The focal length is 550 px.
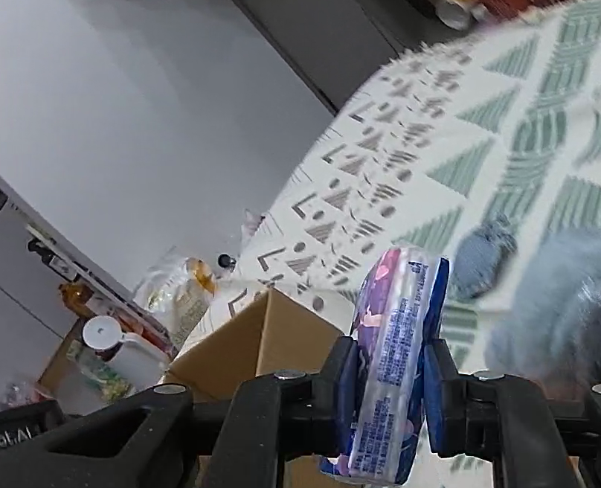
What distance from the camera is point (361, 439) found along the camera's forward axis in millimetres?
124

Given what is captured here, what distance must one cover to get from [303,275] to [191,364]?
6.92 inches

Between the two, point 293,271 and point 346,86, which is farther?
point 346,86

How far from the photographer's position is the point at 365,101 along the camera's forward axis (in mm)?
773

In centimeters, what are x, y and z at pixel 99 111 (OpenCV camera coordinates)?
(-57.9, -36.3, 147.4)

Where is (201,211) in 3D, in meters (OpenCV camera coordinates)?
(-0.295, -0.094, 1.643)

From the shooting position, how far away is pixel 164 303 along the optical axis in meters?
1.41

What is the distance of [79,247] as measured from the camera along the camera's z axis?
146.0 cm

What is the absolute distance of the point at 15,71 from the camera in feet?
4.37

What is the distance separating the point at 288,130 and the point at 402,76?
3.616ft

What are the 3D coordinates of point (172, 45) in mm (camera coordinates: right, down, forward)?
(-401, -588, 1584)

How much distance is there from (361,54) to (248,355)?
130.9cm

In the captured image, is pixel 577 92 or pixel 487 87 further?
pixel 487 87

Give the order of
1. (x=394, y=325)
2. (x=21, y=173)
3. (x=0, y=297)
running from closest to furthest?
(x=394, y=325) → (x=21, y=173) → (x=0, y=297)

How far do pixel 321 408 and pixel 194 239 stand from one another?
5.126 ft

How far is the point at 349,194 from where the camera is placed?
2.089 feet

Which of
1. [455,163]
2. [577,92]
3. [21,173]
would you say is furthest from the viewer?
[21,173]

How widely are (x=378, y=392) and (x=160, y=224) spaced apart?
4.961ft

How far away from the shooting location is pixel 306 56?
1.73 m

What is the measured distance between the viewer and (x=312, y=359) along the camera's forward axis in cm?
38.9

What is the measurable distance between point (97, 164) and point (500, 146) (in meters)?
1.26

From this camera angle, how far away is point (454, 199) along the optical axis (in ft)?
1.59

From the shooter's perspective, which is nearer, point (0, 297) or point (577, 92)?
point (577, 92)
